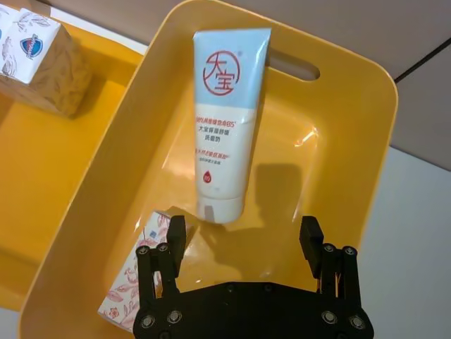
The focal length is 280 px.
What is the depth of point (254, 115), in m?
0.25
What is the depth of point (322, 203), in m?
0.29
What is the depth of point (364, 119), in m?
0.26
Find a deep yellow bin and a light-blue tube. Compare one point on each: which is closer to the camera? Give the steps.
Deep yellow bin: at (325, 127), depth ≈ 32.4 cm
Light-blue tube: at (229, 56), depth ≈ 23.8 cm
Comparison: 23.8 < 32.4
Closer: light-blue tube
